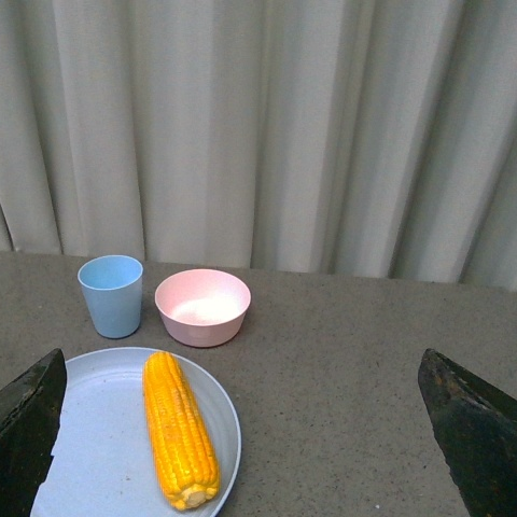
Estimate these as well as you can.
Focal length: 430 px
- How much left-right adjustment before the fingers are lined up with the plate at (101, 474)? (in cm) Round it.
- Best guess: 9cm left.
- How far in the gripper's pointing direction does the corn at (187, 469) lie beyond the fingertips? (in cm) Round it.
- About 13cm, forward only.
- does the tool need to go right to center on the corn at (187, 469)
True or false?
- False
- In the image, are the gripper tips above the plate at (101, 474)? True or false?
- True.
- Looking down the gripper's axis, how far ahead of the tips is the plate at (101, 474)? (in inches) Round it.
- 6in ahead.
